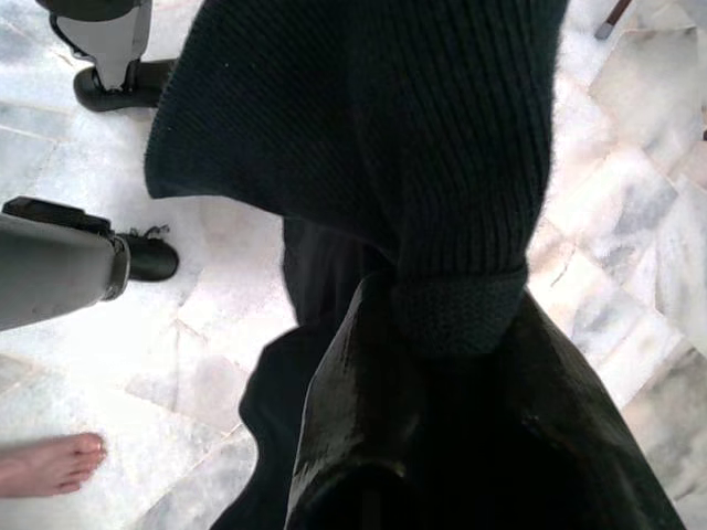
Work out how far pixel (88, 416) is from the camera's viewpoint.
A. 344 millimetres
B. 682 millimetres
B.

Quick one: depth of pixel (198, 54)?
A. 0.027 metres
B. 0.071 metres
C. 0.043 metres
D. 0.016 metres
B.

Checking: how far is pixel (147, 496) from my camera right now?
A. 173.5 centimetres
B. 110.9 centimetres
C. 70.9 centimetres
C.

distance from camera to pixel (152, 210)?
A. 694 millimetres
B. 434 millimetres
A.

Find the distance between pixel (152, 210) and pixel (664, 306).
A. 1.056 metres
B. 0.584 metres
A.

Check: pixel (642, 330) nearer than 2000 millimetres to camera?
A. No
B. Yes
B.

